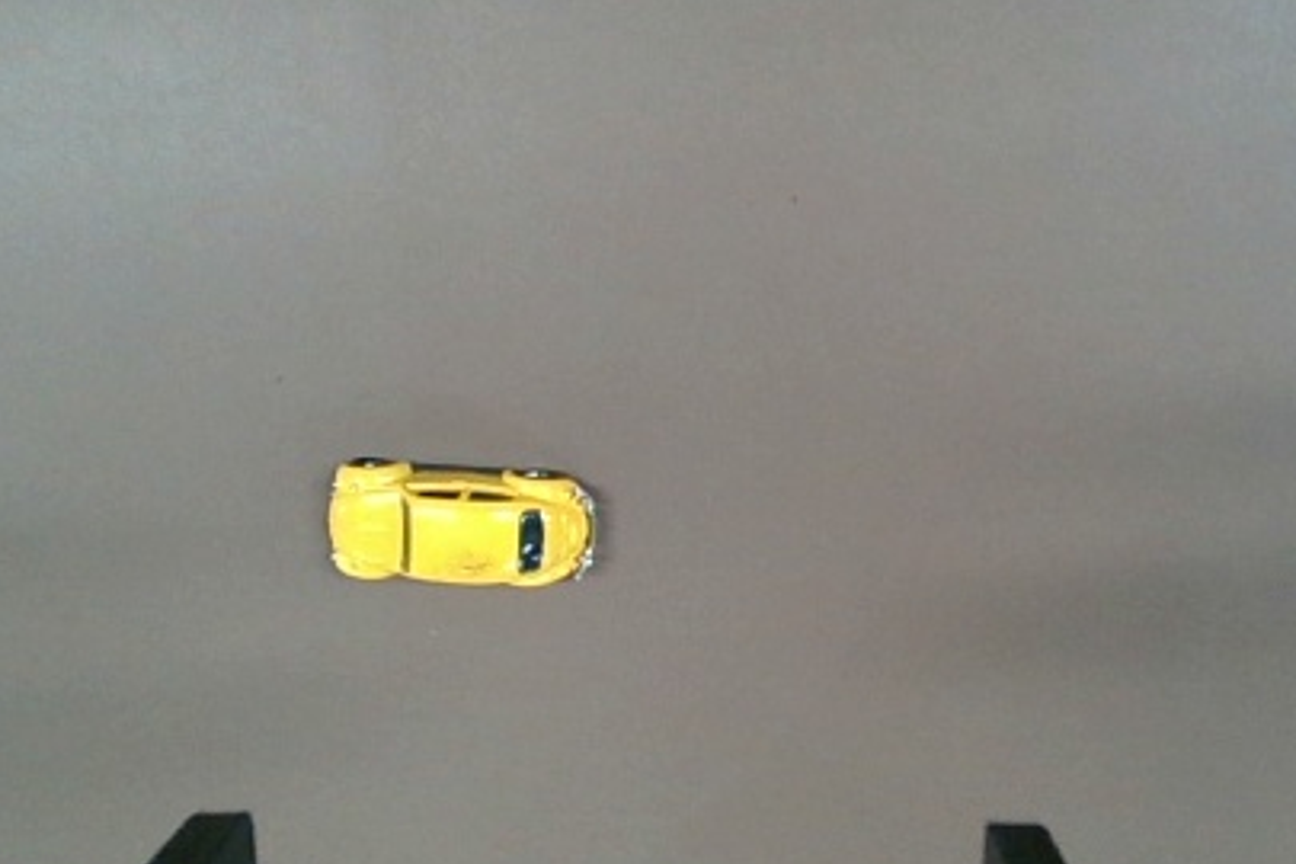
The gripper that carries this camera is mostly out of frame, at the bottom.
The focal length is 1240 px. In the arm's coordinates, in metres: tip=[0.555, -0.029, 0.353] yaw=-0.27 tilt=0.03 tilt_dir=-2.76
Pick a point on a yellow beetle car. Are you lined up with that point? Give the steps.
Yellow beetle car: at (401, 520)
Going straight down, the gripper lands at: (701, 426)
Offset right in the picture ≈ -0.119 m
Offset up in the picture ≈ -0.033 m
Picture right, in the arm's axes = (cos(yaw), sin(yaw)) = (cos(-0.27), sin(-0.27)) = (0.964, -0.267)
Picture up, in the arm's axes = (-sin(yaw), cos(yaw)) = (0.267, 0.964)
Move = offset right × picture right + offset up × picture up = -0.119 × (0.964, -0.267) + (-0.033) × (0.267, 0.964) = (-0.124, 0.000) m
New position = tip + move = (0.555, -0.029) + (-0.124, 0.000) = (0.431, -0.029) m
Length of the move = √((-0.124)² + 0.000²) = 0.124 m
Lined up (within 0.02 m)? 0.124 ≥ 0.02, so no
